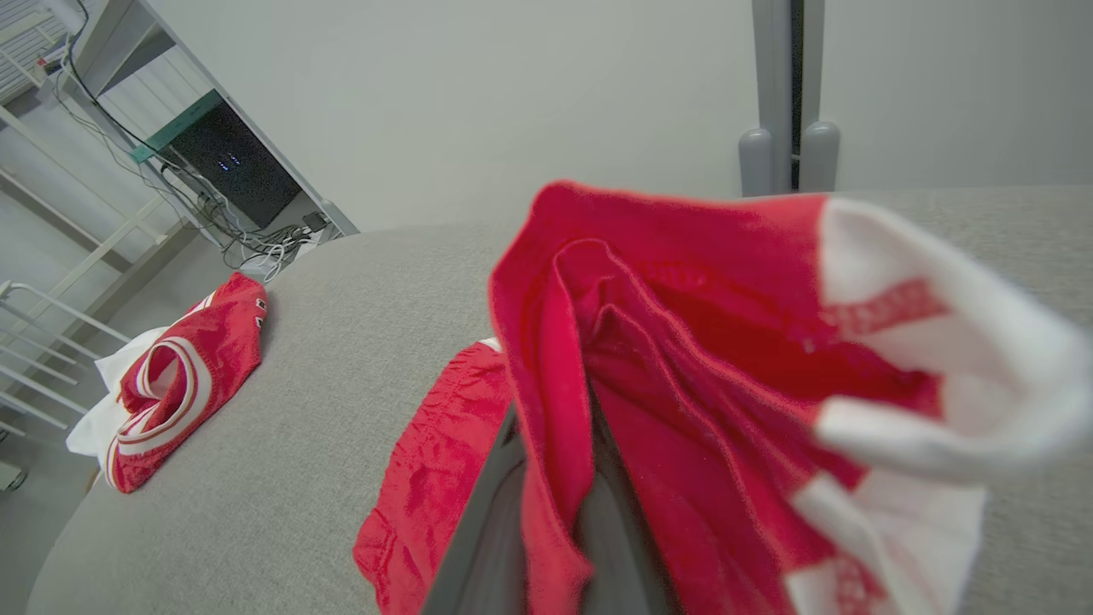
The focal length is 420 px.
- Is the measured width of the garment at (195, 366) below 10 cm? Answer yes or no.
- Yes
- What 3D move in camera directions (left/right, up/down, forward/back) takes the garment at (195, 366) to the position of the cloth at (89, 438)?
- 13.1 cm left, 7.2 cm down, 2.8 cm forward
